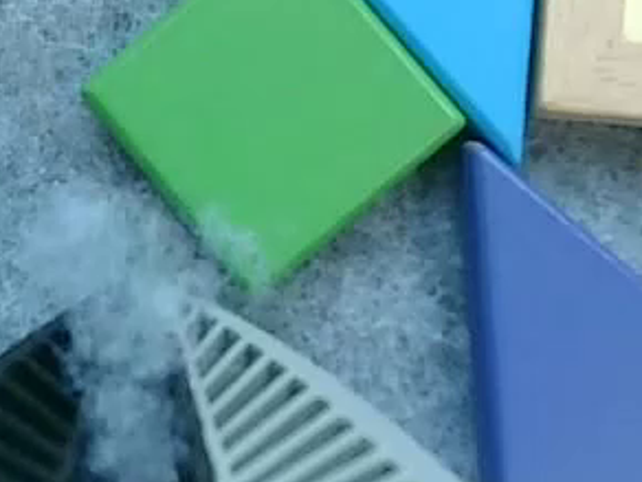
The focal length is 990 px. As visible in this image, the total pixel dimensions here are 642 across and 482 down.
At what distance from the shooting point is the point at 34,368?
11.1 centimetres

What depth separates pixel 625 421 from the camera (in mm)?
122

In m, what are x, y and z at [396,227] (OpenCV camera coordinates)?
(0.010, -0.002, 0.131)

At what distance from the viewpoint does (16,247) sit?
12.9cm

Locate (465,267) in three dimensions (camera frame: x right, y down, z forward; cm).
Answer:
(1.8, 0.3, 12.8)

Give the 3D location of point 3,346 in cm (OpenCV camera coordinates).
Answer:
(-4.2, 1.4, 12.9)

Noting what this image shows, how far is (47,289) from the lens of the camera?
0.13 m

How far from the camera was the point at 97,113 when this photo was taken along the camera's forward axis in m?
0.12

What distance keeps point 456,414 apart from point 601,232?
29 mm

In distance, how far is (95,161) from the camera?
0.13m

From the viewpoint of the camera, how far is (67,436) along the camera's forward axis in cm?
10.6

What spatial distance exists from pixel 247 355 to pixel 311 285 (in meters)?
0.02

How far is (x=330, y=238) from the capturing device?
12.2 cm

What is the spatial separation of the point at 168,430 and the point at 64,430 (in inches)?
0.48

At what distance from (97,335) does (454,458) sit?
1.89 inches

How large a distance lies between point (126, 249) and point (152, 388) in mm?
18

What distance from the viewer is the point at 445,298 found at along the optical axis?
13.1 centimetres
